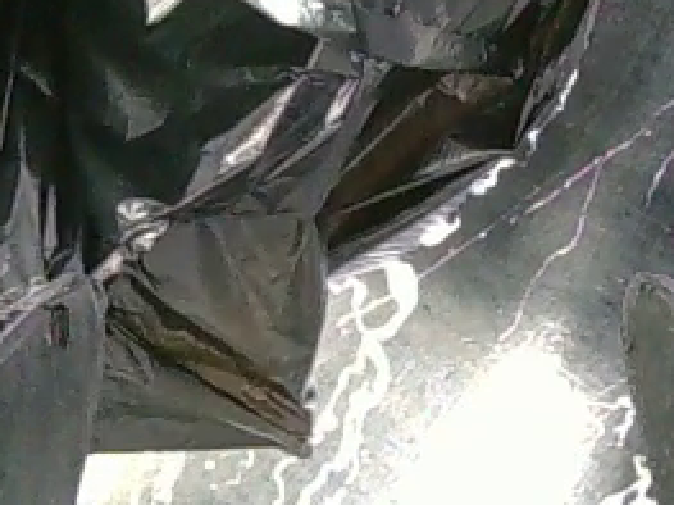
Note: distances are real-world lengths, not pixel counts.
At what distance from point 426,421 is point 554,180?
4.68 inches

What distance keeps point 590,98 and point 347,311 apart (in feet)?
0.469

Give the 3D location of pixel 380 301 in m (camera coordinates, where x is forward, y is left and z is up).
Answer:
(0.452, -0.020, -0.021)

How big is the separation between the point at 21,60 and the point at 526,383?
0.304m

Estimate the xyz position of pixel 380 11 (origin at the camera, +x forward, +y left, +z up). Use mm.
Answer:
(140, -6, 34)

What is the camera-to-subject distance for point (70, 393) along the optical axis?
0.133m

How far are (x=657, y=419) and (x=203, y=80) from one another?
8.9 cm

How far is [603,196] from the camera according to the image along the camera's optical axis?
42.5cm

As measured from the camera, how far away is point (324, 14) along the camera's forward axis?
0.136 metres

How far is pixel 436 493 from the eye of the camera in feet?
1.451

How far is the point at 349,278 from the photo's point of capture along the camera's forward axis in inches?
17.96

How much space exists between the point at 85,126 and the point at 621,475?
314mm

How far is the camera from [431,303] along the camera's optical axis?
0.445 metres

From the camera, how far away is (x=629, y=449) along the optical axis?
420 mm

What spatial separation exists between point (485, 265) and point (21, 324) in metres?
0.333

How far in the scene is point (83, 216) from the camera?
18.0cm

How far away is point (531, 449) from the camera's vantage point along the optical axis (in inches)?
16.99

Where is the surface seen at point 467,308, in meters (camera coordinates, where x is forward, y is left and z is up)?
(0.440, -0.057, -0.024)
